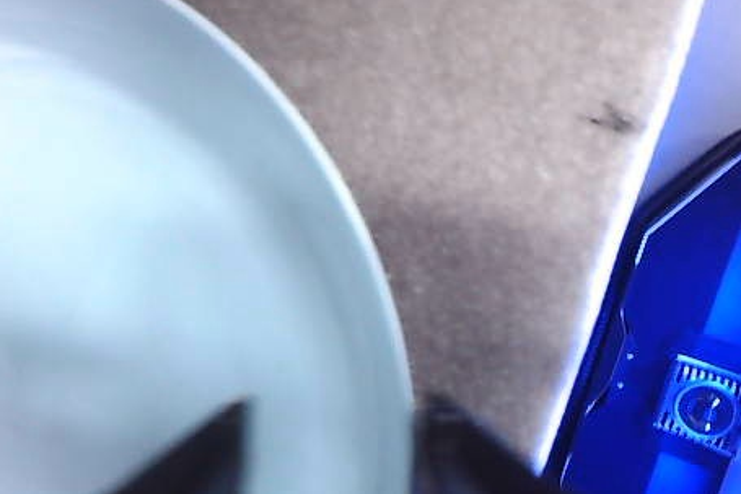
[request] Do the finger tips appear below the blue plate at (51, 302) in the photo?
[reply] yes
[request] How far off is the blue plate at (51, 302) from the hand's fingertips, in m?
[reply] 0.075
